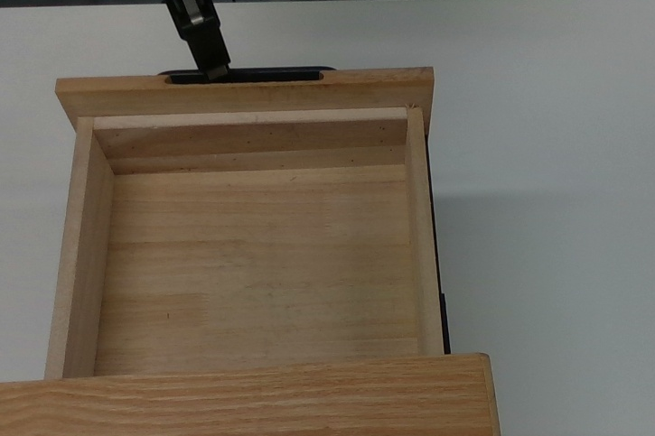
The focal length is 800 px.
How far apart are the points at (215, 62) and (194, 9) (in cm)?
5.4
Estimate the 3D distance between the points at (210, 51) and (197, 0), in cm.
3.9
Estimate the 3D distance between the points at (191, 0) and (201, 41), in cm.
3.0
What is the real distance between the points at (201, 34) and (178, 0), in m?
0.030
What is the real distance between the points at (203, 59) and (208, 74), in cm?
3.4
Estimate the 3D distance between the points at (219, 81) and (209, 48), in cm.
5.5
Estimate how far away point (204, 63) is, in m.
0.650
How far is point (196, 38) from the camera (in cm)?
61.5
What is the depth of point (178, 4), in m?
0.615
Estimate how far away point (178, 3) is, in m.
0.613
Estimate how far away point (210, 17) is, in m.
0.606
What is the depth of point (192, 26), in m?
0.605
